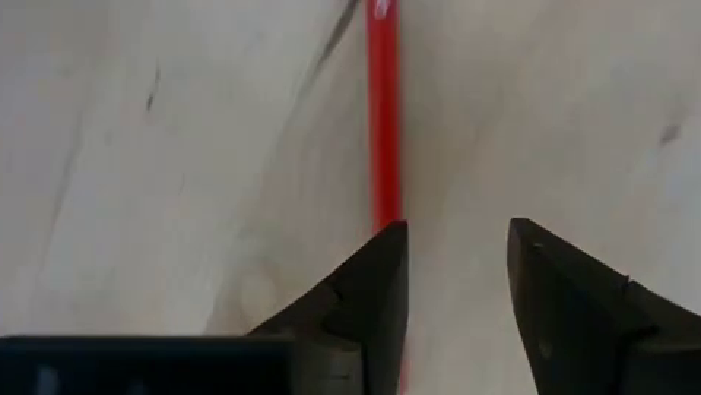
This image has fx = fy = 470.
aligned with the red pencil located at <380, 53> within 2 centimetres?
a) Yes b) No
b

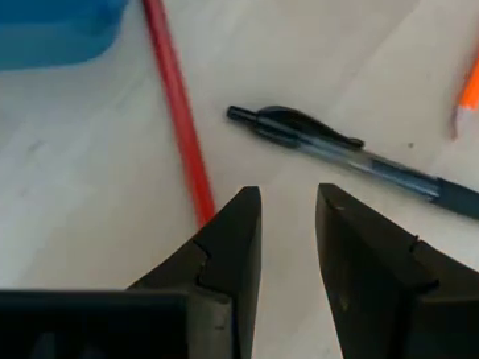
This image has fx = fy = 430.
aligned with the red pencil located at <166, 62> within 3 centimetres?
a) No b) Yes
a

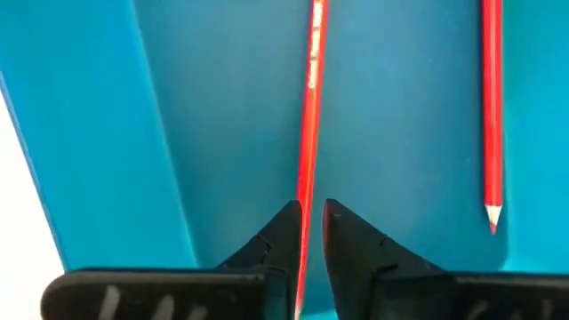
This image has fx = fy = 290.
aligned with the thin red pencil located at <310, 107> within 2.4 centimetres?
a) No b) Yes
a

